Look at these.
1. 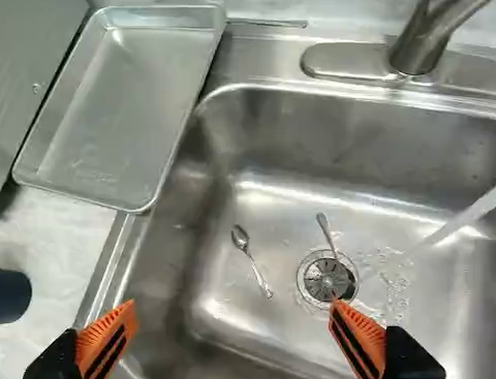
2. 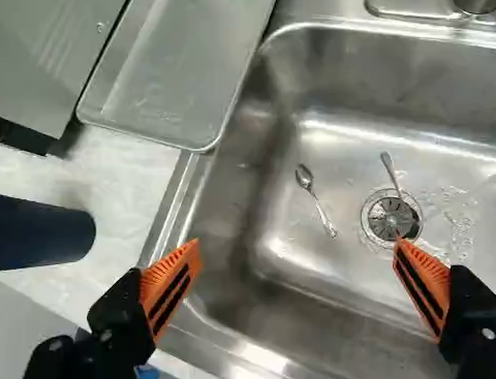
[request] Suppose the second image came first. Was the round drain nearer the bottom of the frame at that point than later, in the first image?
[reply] no
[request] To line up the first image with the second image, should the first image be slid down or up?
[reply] up
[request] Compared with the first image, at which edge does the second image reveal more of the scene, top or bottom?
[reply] bottom
